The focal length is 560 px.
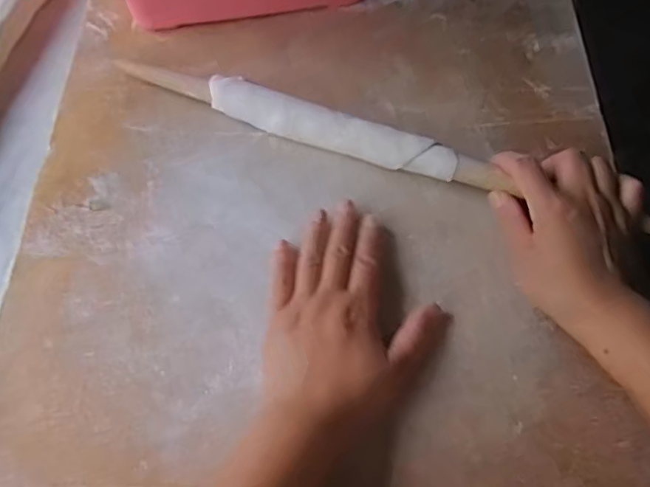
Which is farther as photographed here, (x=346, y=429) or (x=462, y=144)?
(x=462, y=144)

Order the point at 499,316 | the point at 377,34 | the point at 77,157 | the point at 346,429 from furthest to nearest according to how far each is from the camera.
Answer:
the point at 377,34, the point at 77,157, the point at 499,316, the point at 346,429

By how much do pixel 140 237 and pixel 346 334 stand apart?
0.586 feet

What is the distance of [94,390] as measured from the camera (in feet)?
1.23

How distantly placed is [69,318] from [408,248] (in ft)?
0.81

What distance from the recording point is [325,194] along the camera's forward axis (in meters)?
0.43

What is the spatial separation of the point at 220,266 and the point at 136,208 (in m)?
0.09

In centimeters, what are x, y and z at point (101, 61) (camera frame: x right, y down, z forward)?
(-19.9, -16.2, 50.1)

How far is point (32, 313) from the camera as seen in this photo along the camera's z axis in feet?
1.30

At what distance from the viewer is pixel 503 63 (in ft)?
1.64

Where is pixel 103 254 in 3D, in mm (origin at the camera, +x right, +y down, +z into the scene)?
(-164, 8, 417)

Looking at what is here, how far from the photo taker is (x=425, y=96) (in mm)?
484

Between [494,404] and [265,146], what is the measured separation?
0.847 ft

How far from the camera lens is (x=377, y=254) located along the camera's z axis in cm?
39.7

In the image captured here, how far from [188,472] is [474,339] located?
0.20m

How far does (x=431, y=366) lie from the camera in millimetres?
374

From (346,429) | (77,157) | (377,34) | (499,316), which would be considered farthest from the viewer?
(377,34)

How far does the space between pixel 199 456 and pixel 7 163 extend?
30.2 cm

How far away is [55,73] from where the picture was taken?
20.13 inches

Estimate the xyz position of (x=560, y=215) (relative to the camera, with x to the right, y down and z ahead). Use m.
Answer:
(0.153, -0.018, 0.366)

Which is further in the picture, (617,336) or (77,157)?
(77,157)

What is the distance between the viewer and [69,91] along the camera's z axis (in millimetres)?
487

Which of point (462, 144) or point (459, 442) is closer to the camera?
point (459, 442)
